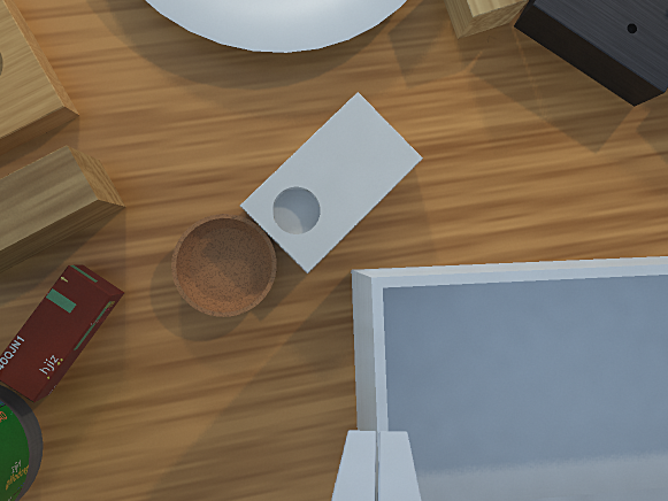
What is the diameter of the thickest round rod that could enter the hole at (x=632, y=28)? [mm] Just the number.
5

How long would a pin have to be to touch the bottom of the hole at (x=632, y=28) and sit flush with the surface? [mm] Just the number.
4

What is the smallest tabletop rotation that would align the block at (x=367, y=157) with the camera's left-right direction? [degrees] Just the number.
45

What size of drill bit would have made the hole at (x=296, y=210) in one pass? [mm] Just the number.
23

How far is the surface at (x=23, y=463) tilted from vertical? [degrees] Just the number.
0

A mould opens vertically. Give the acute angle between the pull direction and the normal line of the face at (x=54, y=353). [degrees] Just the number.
0

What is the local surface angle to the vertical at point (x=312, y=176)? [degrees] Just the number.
90

